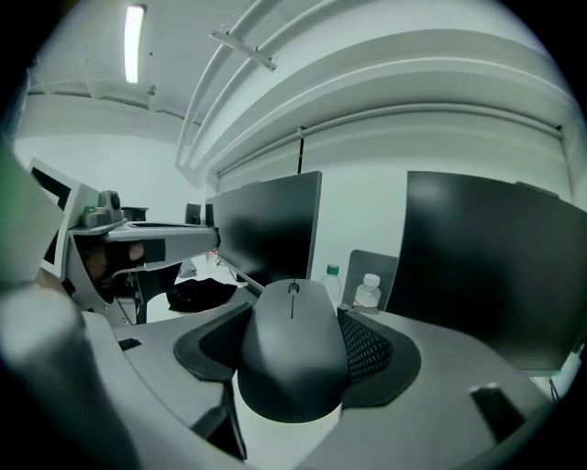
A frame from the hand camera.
How do the point at (274, 166) and the dark grey mouse seen at (293, 353) compare, which is closer to the camera? Use a full sentence.
Between the point at (274, 166) and the dark grey mouse seen at (293, 353), the one that comes first in depth is the dark grey mouse seen at (293, 353).
Under 0.1 m from the camera, the point at (316, 226)? Write 1 for yes and 0 for no.
0
Is the point at (336, 300) nearer to the camera than the point at (402, 173), or the other way round? Use a full sentence.
The nearer to the camera, of the point at (402, 173) and the point at (336, 300), is the point at (336, 300).
Does the camera see the point at (391, 211) at a greater distance than the point at (217, 264)? Write 1 for yes and 0 for no.
0
What's the camera's distance to the point at (398, 164)? Measure in m. Use a full sentence.
Seen from the camera, the point at (398, 164) lies at a depth of 0.527 m.
